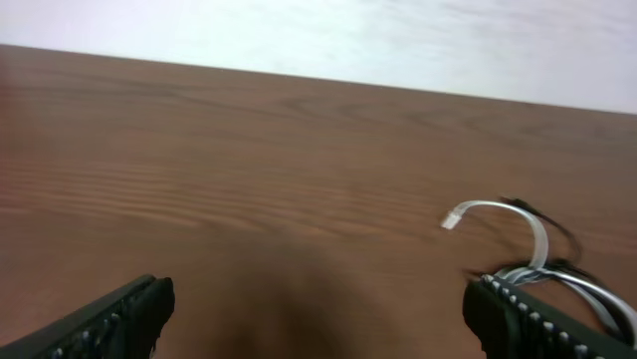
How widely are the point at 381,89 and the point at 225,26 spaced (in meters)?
0.282

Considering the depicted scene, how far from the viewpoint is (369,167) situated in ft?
1.350

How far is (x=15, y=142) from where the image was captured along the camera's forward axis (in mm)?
373

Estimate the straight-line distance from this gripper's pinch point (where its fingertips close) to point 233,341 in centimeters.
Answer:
18.2

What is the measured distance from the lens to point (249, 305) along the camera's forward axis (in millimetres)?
263

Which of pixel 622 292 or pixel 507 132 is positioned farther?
pixel 507 132

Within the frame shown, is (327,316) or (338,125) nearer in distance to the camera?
(327,316)

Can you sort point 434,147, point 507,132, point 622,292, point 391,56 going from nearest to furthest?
point 622,292 → point 434,147 → point 507,132 → point 391,56

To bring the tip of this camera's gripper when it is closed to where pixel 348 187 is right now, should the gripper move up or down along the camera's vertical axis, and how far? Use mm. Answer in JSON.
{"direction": "up", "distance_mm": 25}

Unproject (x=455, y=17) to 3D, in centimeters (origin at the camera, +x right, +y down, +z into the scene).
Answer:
(21.4, -25.8, 51.1)

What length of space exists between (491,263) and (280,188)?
23.2cm

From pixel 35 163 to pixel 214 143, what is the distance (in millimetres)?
191

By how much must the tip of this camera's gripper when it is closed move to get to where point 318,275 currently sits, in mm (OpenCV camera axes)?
(-1, 52, 195)

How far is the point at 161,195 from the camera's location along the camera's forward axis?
33.8cm

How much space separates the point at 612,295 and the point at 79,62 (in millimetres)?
762

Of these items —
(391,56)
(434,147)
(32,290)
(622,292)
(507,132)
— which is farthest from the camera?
(391,56)

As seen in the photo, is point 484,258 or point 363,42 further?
point 363,42

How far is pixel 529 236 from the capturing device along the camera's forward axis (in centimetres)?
35.3

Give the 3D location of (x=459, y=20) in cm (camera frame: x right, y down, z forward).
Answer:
(22.2, -25.5, 51.3)

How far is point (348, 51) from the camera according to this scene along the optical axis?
54.6cm

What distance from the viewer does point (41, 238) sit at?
0.936ft

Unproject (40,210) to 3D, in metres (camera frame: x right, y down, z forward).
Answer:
(-0.270, 0.030, 0.307)

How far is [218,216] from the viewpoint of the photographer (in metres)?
0.326

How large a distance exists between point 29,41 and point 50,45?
0.031 metres

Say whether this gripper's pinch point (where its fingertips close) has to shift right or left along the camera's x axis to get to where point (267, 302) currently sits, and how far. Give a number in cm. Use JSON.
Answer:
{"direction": "left", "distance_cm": 4.3}

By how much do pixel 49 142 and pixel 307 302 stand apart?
361 mm

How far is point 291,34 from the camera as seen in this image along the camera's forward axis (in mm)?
529
